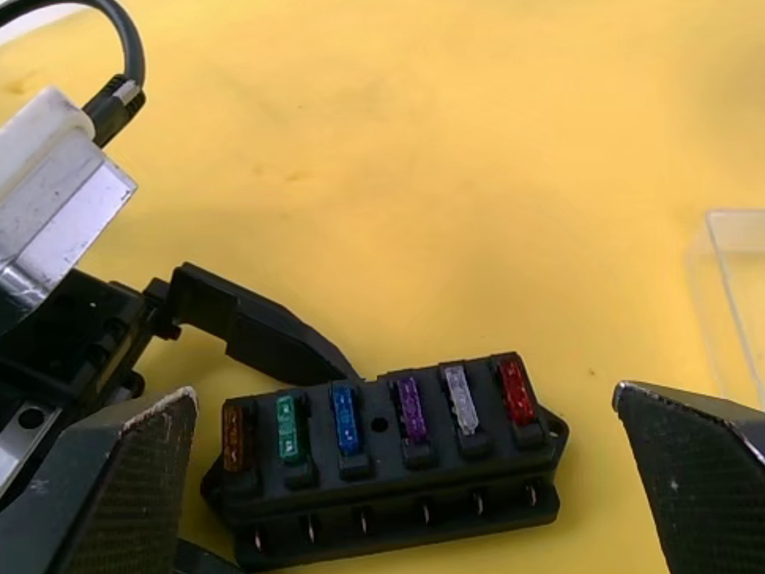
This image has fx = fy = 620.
If you measured straight from the red fuse at (518, 398) to the black fuse box at (420, 456) with a ruler, what would you get? Report lengths in metres. Answer: around 0.033 metres
How wide is the black fuse box from the gripper's point of view? Report lengths in metres. Answer: around 0.048 metres
How far does the black fuse box extend at its longest? Report lengths in metres. Answer: around 0.111 metres
Range to the red fuse at (518, 398)? Report lengths in metres. Answer: around 0.172 metres
